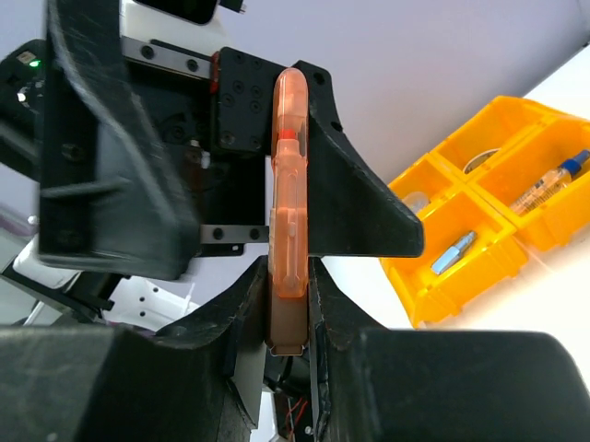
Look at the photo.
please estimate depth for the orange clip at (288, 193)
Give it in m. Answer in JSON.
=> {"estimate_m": 0.123}
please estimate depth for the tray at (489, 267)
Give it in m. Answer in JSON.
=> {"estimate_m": 0.449}
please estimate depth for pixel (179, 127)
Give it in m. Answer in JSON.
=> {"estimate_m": 0.169}
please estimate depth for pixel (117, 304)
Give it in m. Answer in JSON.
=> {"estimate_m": 0.464}
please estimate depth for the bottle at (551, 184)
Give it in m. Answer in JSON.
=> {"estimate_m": 0.478}
